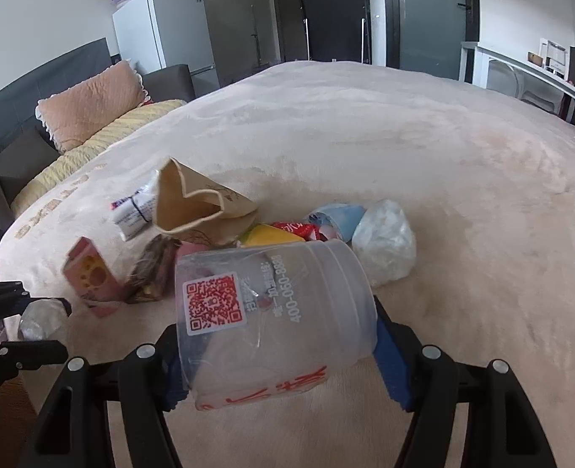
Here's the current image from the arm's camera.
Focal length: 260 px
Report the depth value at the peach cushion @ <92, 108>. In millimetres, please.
around 1037 millimetres

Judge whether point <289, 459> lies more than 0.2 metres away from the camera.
nope

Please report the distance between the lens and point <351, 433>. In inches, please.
around 4.4 inches

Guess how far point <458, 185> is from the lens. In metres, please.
around 0.261 metres

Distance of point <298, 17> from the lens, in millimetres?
around 2521 millimetres

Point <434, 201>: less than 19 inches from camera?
yep

